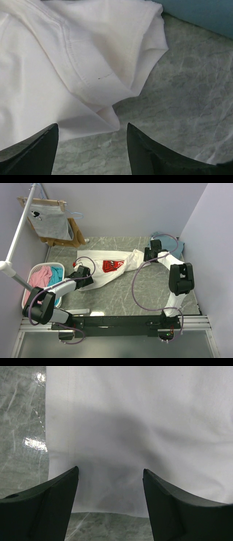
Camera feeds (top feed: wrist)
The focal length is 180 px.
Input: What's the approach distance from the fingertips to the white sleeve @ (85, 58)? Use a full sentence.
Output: Projected onto the approach axis, the distance from the fingertips to the white sleeve @ (85, 58) comes to 4.1 centimeters.
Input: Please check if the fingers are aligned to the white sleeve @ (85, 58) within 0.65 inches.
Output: No
